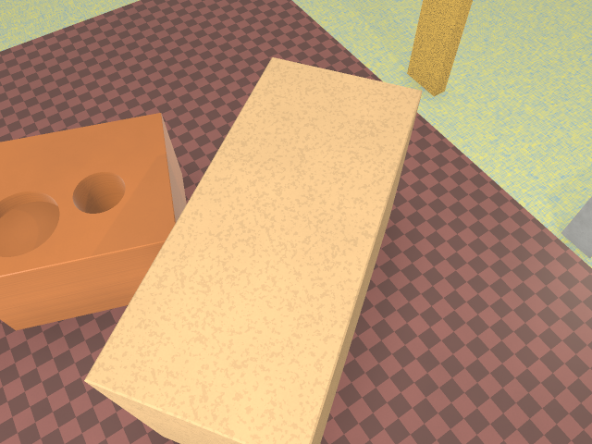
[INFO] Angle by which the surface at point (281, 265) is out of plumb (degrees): 90
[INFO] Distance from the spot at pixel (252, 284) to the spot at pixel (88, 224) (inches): 5.5
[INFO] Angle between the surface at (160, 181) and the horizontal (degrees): 0
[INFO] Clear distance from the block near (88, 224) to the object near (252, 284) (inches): 0.9
